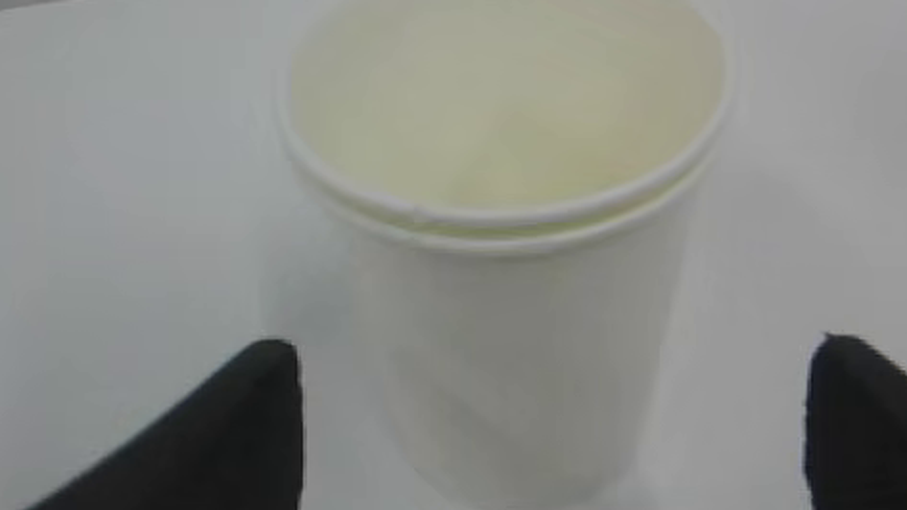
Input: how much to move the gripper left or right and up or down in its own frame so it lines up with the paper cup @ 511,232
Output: Left 0.6 cm and up 2.6 cm
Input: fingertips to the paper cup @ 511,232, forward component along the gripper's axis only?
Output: Approx. 0.5 cm
